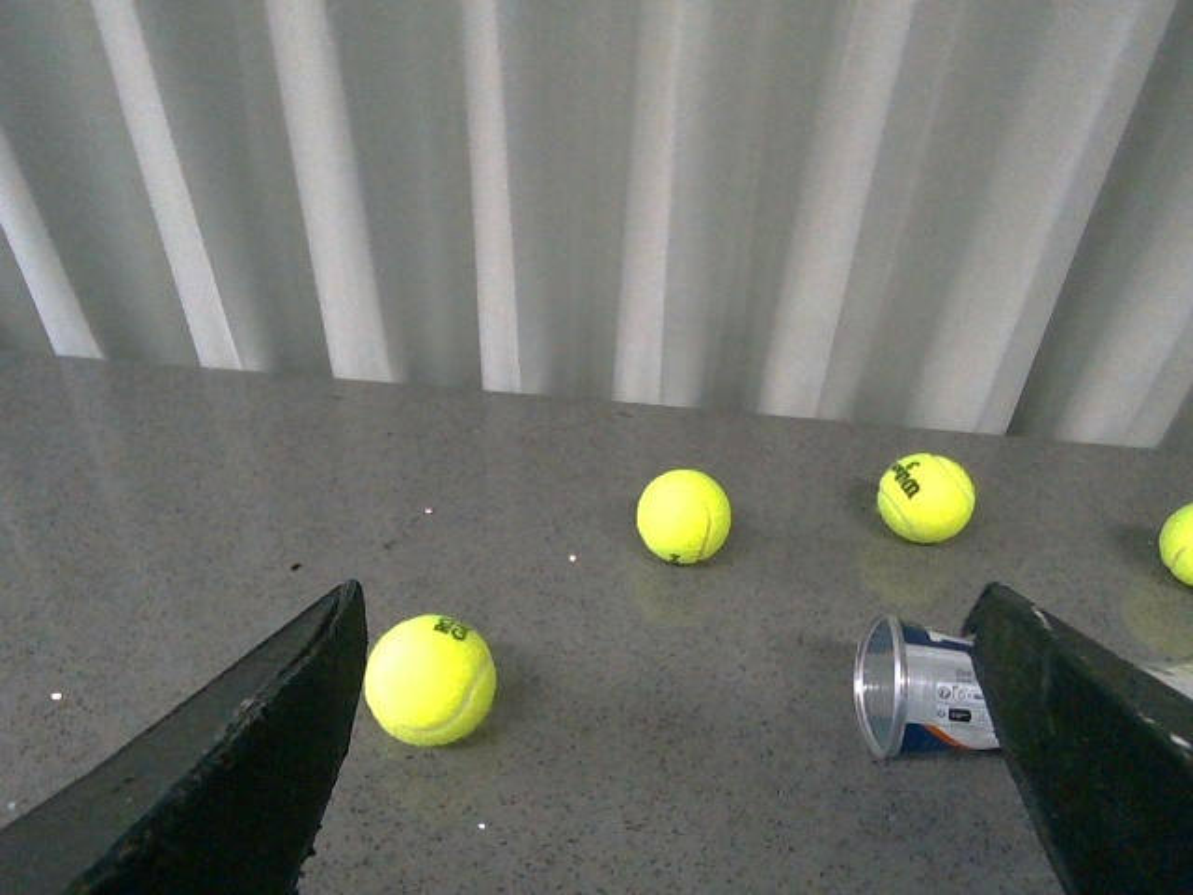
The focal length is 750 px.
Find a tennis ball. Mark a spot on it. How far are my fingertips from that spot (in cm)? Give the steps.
Where the fingertips would meet: at (660, 615), depth ≈ 10.2 cm
Tennis ball: at (429, 672), depth ≈ 37.0 cm
Ahead = object depth - fingertip depth = 37.0 - 10.2 = 26.8 cm
Right of the fingertips ≈ -9.2 cm
Down from the fingertips ≈ 8.5 cm
Total distance = √(ahead² + right² + down²) = √(26.8² + (-9.2)² + 8.5²) = 29.6 cm
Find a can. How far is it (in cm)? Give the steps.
Pixel: (918, 690)
Edge pixels: (918, 626), (928, 750)
Apparent size = √((928 - 918)² + (750 - 626)²) = 124 px
Actual size ≈ 6.2 cm
Distance from the camera = focal length · actual size / apparent size = 750 · 6.2 / 124 = 37.5 cm
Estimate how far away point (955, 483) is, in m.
0.551
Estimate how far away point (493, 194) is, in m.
0.645
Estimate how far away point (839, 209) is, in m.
0.635
